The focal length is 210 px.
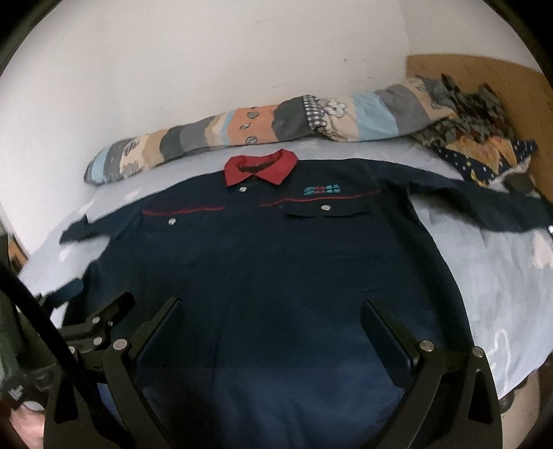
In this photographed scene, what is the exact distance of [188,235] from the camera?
33.2cm

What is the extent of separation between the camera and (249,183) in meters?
0.422

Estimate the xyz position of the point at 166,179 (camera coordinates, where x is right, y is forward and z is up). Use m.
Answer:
(-0.354, 0.624, 0.195)

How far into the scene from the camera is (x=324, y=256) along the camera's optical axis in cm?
24.6

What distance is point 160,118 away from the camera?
1102 millimetres

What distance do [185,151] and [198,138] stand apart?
83 mm

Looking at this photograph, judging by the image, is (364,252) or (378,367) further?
(364,252)

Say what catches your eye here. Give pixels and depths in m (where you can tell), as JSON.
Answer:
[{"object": "large navy work jacket", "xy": [270, 262], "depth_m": 0.253}, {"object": "red collar", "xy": [261, 167]}]

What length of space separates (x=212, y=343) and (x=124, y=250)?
0.888 feet

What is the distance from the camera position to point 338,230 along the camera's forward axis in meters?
0.276

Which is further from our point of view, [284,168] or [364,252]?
[284,168]

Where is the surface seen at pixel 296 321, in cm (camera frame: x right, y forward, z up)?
(2.1, 18.8, -7.8)

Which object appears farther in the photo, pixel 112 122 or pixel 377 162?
pixel 112 122

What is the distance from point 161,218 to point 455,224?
1.753 feet

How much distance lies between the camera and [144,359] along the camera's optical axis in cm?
6.1

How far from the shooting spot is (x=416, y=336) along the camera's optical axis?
0.495 feet

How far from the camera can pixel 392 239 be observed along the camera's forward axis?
0.242 meters

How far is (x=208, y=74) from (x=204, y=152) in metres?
0.659
